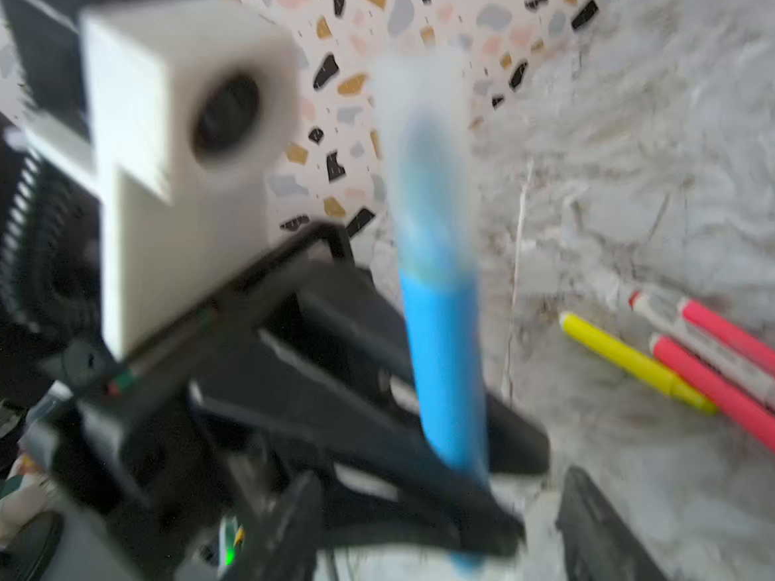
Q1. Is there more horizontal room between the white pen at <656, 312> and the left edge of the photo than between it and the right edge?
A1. yes

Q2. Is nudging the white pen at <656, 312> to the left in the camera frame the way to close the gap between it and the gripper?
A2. yes

